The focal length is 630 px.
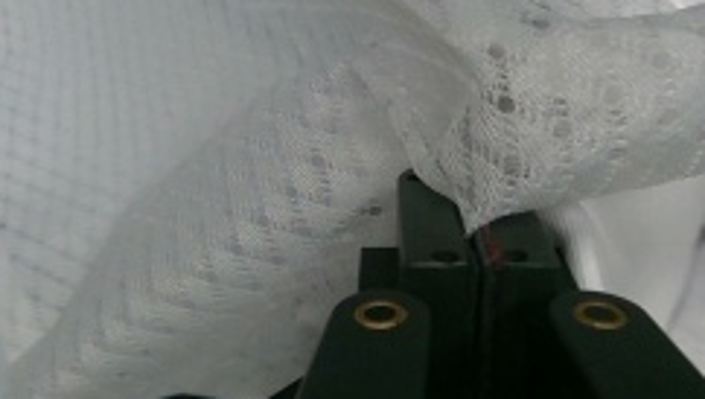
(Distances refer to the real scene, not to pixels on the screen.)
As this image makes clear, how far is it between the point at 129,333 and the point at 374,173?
5.9 centimetres

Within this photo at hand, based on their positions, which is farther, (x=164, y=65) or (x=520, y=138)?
(x=164, y=65)

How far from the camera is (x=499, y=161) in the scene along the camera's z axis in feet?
0.30

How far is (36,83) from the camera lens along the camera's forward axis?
0.20m

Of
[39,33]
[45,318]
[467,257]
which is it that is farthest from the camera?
[39,33]

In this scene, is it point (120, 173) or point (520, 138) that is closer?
point (520, 138)

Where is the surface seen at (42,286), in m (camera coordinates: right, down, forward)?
(-0.086, 0.024, 0.180)

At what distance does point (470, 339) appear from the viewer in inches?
3.20

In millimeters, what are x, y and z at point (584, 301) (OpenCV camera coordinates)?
(27, 12, 73)

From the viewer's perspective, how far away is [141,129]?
19.8 cm

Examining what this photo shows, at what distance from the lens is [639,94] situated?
8.6cm

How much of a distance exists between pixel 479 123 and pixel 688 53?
3.1 centimetres

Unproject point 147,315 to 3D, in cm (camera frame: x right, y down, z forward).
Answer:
(-4.0, 2.3, 12.5)

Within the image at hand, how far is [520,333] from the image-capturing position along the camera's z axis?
78mm

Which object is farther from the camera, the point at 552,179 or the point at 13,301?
the point at 13,301

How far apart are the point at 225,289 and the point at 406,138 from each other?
0.155 feet

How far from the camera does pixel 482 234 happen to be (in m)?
0.09

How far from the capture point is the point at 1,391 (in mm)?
174

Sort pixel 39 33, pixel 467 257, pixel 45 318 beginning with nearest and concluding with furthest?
1. pixel 467 257
2. pixel 45 318
3. pixel 39 33

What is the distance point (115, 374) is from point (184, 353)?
1.5cm

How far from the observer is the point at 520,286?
0.08 metres

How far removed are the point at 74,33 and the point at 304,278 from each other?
0.14 meters
